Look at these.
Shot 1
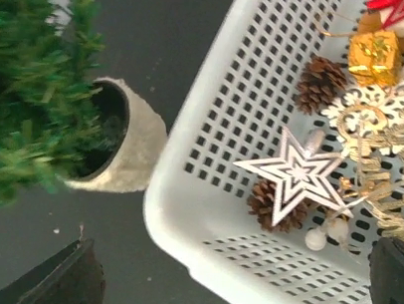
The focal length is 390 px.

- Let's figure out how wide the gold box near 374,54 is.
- About 1.6 in
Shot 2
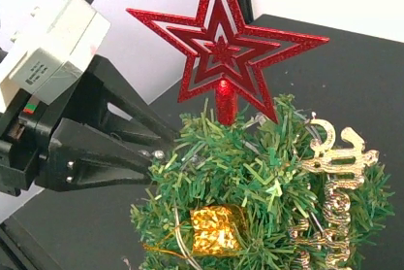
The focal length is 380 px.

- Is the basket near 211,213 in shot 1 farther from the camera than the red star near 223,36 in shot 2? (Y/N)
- Y
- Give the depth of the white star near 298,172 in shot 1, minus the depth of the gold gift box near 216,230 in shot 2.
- 2.2 in
